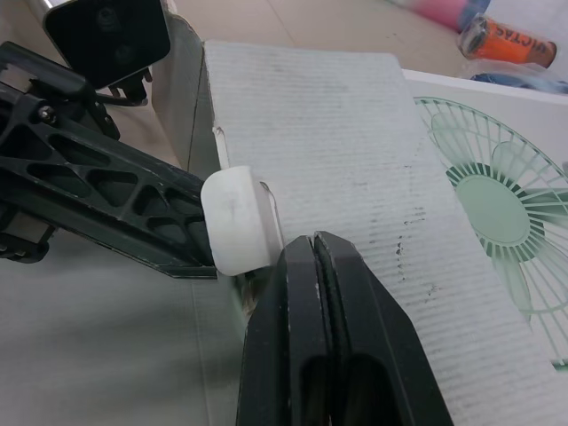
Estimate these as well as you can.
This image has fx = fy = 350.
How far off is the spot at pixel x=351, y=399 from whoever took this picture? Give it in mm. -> The distance between the lens and the spot at pixel x=351, y=399 is 61 millimeters.
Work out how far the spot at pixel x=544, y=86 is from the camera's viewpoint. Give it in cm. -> Relative to the camera, the spot at pixel x=544, y=86 sits at a depth of 36.0 centimeters.
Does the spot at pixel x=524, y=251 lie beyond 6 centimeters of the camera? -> yes
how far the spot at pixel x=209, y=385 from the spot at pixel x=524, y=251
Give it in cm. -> Between the spot at pixel x=209, y=385 and the spot at pixel x=524, y=251, the distance is 13.0 centimeters.
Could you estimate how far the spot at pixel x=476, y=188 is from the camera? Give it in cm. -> From where the picture was taken, the spot at pixel x=476, y=188 is about 13.5 centimeters away.
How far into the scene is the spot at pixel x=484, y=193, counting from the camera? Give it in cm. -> The camera is separated from the spot at pixel x=484, y=193 by 13.4 centimeters.
